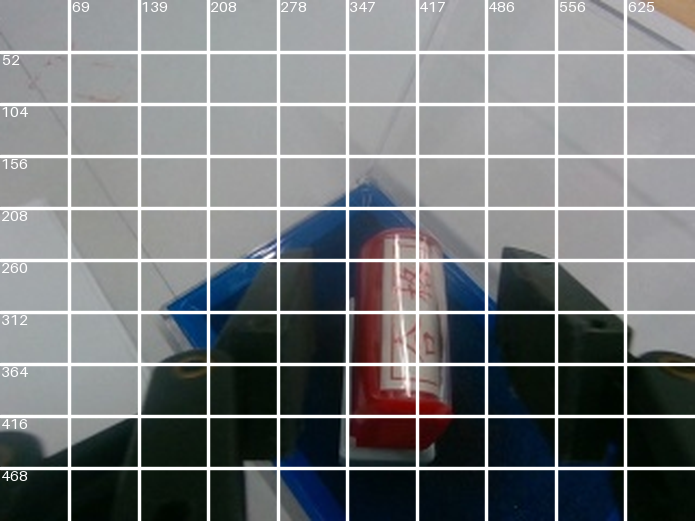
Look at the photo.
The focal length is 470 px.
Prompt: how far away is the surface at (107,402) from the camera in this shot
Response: 0.148 metres.

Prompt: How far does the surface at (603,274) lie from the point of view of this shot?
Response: 0.176 metres.

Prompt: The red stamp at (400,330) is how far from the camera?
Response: 0.084 metres.

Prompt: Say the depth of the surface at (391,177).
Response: 0.197 metres.

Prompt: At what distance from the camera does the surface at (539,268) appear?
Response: 0.089 metres.

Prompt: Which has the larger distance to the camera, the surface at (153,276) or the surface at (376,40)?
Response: The surface at (376,40).

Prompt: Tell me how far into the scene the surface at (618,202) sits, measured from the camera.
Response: 0.190 metres.

